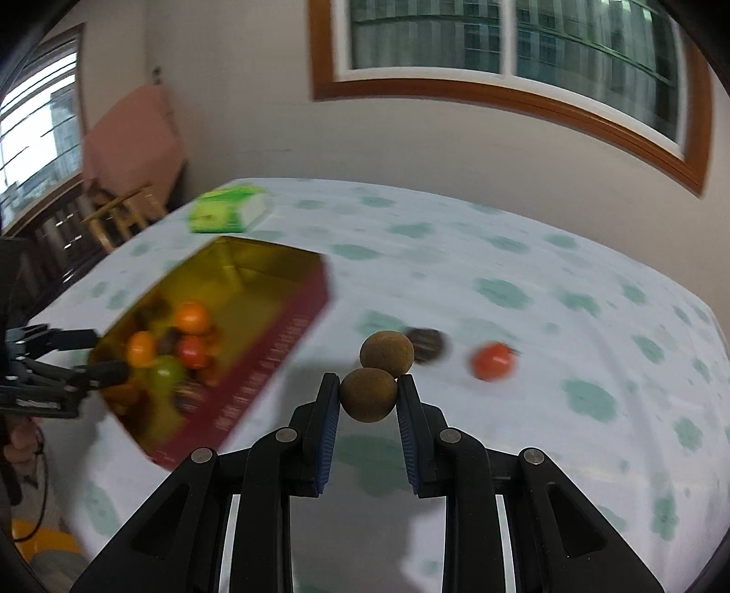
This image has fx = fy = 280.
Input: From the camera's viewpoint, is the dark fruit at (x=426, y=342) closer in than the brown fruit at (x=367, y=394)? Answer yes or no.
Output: no
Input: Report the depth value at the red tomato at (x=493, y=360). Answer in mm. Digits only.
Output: 202
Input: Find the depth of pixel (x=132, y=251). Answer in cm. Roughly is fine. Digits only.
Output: 43
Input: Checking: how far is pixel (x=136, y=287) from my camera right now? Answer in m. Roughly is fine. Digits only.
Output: 0.33
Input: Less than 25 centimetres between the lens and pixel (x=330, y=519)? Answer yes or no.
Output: yes
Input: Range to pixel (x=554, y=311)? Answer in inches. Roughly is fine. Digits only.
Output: 11
